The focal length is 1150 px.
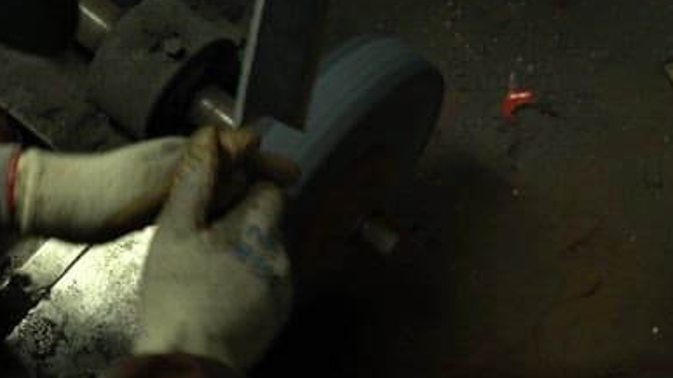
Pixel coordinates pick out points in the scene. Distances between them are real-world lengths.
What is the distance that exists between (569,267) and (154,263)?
41.5 inches

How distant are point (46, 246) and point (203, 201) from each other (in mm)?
498

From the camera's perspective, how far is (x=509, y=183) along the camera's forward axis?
2293 millimetres

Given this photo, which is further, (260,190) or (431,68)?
(431,68)

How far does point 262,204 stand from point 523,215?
951 mm

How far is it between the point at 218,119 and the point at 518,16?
900 millimetres

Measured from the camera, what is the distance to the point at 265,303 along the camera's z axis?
1453 millimetres

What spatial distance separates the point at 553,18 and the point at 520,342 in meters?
0.69

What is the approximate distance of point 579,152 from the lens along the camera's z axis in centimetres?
230

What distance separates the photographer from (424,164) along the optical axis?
91.6 inches

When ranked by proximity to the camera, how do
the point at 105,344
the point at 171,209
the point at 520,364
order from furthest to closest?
the point at 520,364, the point at 105,344, the point at 171,209

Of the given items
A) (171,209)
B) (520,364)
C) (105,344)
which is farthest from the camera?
(520,364)

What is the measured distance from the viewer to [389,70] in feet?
6.16

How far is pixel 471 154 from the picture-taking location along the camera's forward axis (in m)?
2.32

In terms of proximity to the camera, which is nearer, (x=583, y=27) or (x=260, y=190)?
(x=260, y=190)

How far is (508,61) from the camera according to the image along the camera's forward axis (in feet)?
7.77

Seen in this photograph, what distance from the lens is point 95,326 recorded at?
1767 millimetres

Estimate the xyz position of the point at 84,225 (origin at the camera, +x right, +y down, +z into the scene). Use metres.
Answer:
(-0.33, 0.05, 1.49)

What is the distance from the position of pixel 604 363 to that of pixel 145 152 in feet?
3.54

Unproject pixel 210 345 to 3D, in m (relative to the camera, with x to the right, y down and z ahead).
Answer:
(-0.15, 0.19, 1.39)

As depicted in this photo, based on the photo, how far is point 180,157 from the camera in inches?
57.5

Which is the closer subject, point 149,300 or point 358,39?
point 149,300

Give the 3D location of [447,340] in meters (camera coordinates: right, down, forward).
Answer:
(0.21, 0.29, 2.18)
